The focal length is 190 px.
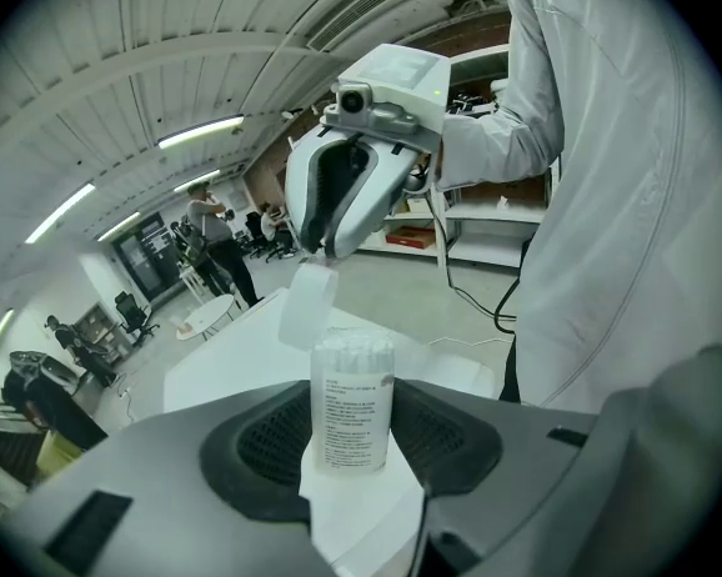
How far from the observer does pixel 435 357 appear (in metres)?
0.37

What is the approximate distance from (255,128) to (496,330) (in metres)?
5.52

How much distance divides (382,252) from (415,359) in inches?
102.97

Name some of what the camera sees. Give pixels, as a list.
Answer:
- detached lid (306, 304)
- upright cotton swab container (352, 402)

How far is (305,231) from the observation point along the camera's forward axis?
12.0cm

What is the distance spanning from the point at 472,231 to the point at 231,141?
5.31 meters

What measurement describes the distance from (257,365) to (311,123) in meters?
4.08

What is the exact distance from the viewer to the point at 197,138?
2.27m

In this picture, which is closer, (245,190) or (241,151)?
(241,151)

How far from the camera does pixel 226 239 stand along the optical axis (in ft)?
6.09

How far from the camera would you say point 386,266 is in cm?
253.8

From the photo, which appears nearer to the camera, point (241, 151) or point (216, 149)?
point (216, 149)

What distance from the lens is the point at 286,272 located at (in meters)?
3.36

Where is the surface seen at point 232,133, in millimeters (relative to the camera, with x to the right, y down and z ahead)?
(-2141, -2676, 2289)

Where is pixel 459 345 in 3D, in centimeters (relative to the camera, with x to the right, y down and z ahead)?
(74.4, 42.8, 133.0)

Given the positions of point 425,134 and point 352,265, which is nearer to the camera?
point 425,134

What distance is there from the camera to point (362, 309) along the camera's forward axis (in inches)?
78.04

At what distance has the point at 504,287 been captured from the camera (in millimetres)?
1611
